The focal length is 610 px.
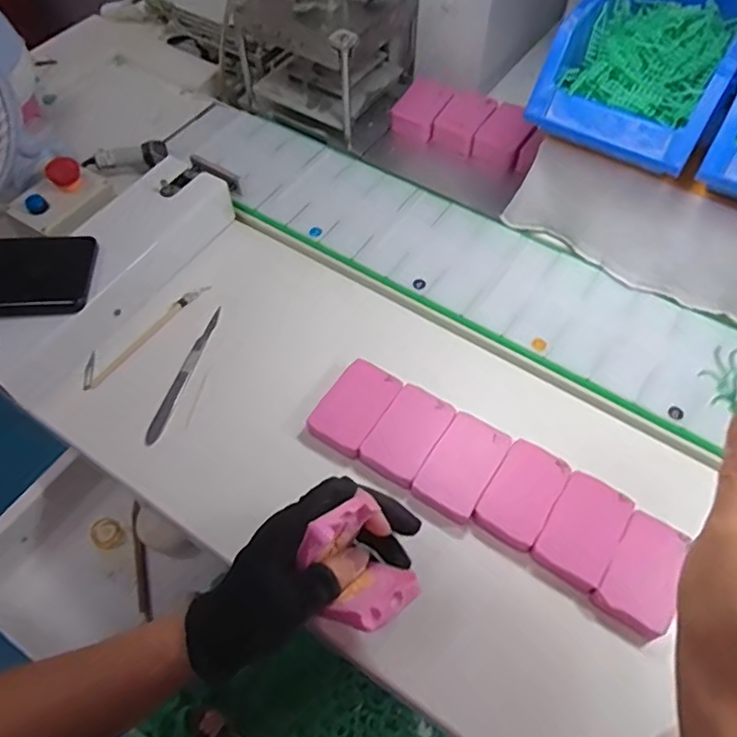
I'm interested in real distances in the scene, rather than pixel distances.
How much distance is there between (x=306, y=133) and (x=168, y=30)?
0.295 m

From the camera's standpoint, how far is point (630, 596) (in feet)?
1.260

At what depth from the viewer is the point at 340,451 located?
17.79 inches

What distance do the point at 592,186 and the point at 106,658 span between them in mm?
495

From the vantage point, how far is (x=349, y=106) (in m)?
0.612

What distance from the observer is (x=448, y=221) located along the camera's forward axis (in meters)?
0.575

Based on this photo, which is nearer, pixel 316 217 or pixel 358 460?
pixel 358 460

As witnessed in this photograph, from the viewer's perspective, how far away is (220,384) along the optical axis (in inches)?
19.46

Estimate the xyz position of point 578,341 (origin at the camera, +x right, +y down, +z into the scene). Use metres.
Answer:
(0.171, -0.022, 0.496)

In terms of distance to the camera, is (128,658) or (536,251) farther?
(536,251)

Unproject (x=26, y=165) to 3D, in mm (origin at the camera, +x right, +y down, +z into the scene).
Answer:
(-325, -193, 576)

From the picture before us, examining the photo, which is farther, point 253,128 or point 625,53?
point 253,128

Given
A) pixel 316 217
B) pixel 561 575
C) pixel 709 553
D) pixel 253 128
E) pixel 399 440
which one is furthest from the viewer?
pixel 253 128

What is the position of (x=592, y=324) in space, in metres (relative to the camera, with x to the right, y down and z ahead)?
(0.187, -0.037, 0.505)

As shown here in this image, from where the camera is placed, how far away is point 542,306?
51.7 centimetres

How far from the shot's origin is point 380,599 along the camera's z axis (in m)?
0.331

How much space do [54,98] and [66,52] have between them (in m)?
0.067

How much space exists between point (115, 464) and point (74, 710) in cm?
16.5

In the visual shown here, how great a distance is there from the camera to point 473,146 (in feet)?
2.056

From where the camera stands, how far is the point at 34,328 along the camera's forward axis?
0.472 meters

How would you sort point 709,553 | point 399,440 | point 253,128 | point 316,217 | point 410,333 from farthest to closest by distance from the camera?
point 253,128 > point 316,217 > point 410,333 > point 399,440 > point 709,553

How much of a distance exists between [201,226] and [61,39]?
0.437 metres

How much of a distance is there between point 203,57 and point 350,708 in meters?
0.752
